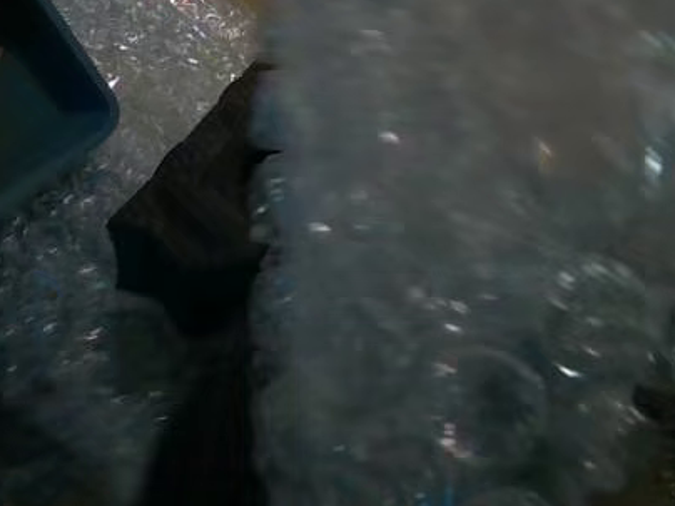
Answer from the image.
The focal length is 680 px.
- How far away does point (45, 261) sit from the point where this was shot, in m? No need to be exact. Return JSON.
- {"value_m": 0.11}
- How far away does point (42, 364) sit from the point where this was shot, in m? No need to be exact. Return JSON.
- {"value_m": 0.11}
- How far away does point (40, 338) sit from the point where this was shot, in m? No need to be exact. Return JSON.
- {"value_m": 0.11}
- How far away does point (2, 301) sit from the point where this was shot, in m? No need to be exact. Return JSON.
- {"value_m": 0.11}
